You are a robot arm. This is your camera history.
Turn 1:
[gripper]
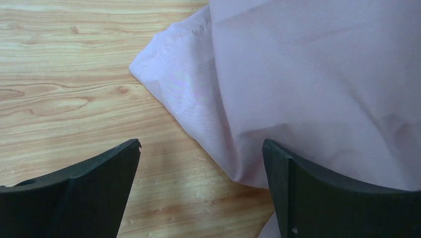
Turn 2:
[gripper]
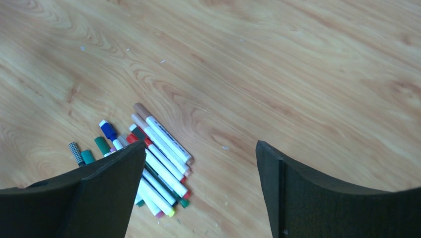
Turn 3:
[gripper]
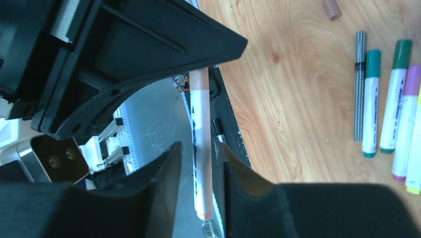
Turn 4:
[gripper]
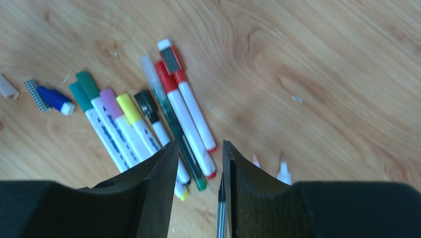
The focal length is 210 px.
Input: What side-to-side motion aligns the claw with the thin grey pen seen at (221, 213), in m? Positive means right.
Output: 0.020
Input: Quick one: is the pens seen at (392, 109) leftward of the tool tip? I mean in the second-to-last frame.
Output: No.
